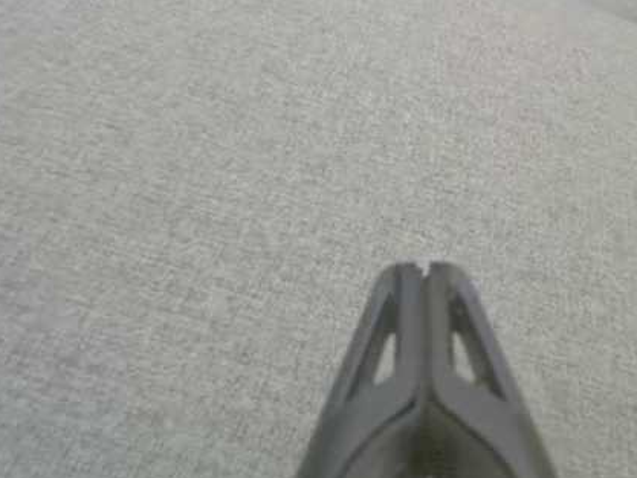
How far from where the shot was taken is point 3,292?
0.17 m

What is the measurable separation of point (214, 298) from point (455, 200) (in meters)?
0.08

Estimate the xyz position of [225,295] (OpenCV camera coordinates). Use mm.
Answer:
(-21, 13, 178)

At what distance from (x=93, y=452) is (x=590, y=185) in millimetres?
171

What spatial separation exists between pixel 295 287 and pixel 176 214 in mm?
35

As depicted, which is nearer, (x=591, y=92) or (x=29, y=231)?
(x=29, y=231)

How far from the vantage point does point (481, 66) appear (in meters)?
0.28

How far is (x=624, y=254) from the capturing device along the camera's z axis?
8.60 inches

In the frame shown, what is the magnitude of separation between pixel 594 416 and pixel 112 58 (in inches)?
6.70

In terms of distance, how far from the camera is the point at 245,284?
0.595 ft

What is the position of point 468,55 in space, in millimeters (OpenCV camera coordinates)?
(59, -72, 289)

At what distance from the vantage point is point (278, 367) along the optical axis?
16.8cm

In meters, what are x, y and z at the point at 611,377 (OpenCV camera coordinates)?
(0.075, 0.036, 0.184)

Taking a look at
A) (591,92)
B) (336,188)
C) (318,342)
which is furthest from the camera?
(591,92)

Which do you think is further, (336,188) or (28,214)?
(336,188)

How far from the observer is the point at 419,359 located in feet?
0.28

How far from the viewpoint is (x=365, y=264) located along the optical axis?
19.3 cm

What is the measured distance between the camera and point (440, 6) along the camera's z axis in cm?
31.9

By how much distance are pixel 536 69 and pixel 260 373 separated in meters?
0.19

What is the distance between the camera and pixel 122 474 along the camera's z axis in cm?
14.6

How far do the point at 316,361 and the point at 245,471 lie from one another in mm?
30

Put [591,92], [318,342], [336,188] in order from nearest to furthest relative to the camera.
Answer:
[318,342], [336,188], [591,92]
